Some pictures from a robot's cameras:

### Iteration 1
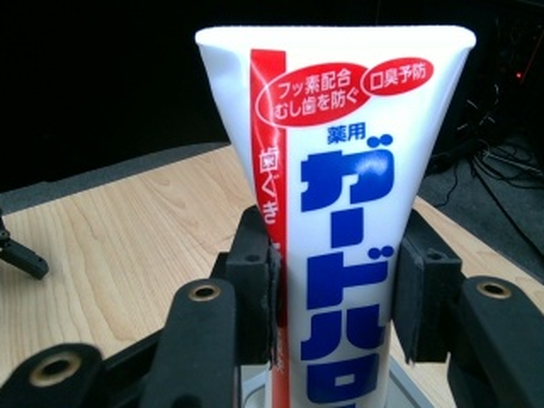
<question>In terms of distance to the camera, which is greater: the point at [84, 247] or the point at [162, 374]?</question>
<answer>point at [84, 247]</answer>
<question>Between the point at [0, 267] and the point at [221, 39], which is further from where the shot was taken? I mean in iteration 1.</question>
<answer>point at [0, 267]</answer>
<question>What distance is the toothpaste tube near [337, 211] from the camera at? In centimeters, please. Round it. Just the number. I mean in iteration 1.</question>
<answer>8</answer>

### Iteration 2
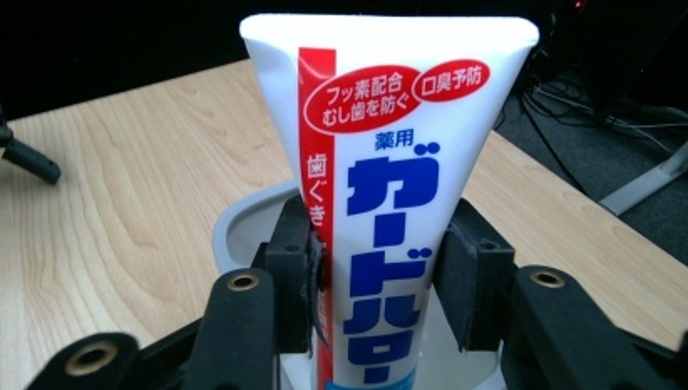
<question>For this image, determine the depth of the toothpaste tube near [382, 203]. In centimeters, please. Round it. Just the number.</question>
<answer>7</answer>
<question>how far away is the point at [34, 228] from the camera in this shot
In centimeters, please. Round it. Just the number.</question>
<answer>28</answer>
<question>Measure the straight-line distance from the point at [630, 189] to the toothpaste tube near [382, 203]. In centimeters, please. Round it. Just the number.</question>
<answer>153</answer>

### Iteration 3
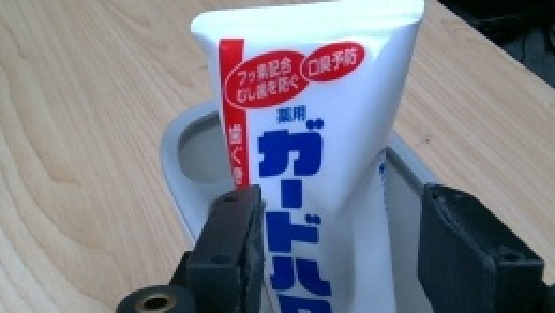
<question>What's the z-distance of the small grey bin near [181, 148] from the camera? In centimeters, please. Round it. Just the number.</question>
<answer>16</answer>
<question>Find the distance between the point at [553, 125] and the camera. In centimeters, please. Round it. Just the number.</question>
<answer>33</answer>
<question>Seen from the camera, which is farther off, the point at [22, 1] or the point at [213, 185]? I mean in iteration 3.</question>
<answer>point at [22, 1]</answer>
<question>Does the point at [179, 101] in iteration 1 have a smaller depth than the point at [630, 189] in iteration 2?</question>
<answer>yes</answer>
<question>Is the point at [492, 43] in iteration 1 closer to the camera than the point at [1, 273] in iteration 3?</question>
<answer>no</answer>
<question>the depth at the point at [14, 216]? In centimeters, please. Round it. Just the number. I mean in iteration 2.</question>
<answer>29</answer>
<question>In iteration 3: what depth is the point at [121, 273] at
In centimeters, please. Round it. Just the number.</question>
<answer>25</answer>
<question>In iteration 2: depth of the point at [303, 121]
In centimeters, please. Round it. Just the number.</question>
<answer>7</answer>
